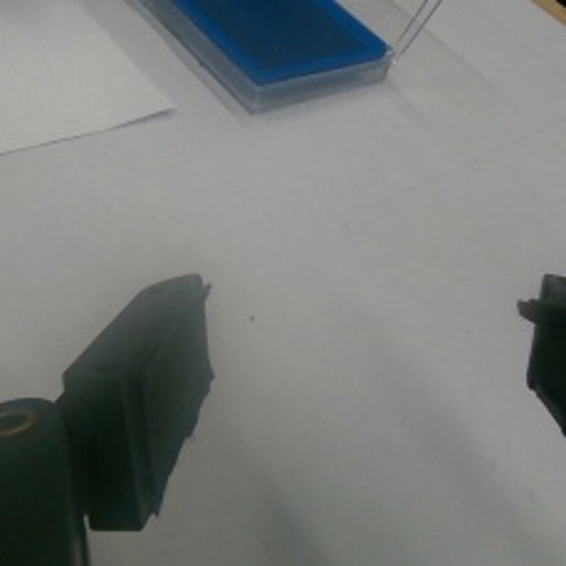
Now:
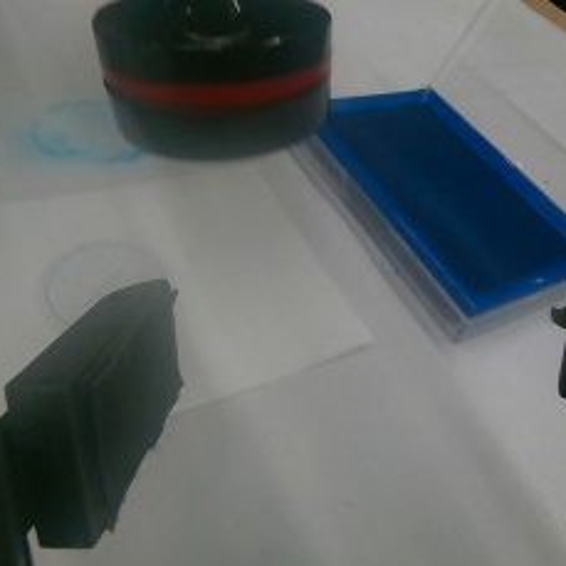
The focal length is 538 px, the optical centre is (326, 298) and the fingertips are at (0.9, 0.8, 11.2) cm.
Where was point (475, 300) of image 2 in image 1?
[263, 73]
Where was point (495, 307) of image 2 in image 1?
[282, 79]
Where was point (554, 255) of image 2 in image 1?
[339, 44]
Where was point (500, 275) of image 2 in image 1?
[288, 56]
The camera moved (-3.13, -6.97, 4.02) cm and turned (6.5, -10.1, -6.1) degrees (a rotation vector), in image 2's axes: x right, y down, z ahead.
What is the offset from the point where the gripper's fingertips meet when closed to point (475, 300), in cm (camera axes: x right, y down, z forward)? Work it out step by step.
Same point in image 1: (263, 73)
Lens distortion: small
With the camera's turn undone = (263, 73) rotated by (-6.5, 10.1, 6.1) degrees = (379, 142)
Parallax in y = 142 − 300 = -158 px
Pixels from centre = 142 − 298 = -156 px
Depth = (focal length × move down − pixels from centre × move ahead) ÷ parallax = (538 × (-6.97) − (-156) × 4.02) ÷ (-158) = (-3749.86 − (-627.12)) ÷ (-158) = -3122.74 ÷ (-158) = 19.8 cm
Right of the camera = (x − centre x) × depth ÷ focal length = (475 − 326) × 19.8 ÷ 538 = 5.5 cm
Down from the camera = (y − centre y) × depth ÷ focal length = (300 − 298) × 19.8 ÷ 538 = 0.1 cm
Offset = (right, down, depth) − fingertips = (5.5, 0.1, 19.8) − (0.9, 0.8, 11.2) = (4.6, -0.7, 8.6) cm
Would closing now pinch that exact spot? no
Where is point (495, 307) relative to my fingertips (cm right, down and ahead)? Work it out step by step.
Same point in image 1: (282, 79)
Lens distortion: small
With the camera's turn undone = (282, 79) rotated by (-6.5, 10.1, 6.1) degrees = (396, 148)
Parallax in y = 148 − 307 = -159 px
Pixels from centre = 148 − 298 = -150 px
Depth = (focal length × move down − pixels from centre × move ahead) ÷ parallax = (538 × (-6.97) − (-150) × 4.02) ÷ (-159) = (-3749.86 − (-603)) ÷ (-159) = -3146.86 ÷ (-159) = 19.8 cm
Right of the camera = (x − centre x) × depth ÷ focal length = (495 − 326) × 19.8 ÷ 538 = 6.2 cm
Down from the camera = (y − centre y) × depth ÷ focal length = (307 − 298) × 19.8 ÷ 538 = 0.3 cm
Offset = (right, down, depth) − fingertips = (6.2, 0.3, 19.8) − (0.9, 0.8, 11.2) = (5.3, -0.5, 8.6) cm
Would closing now pinch that exact spot? no
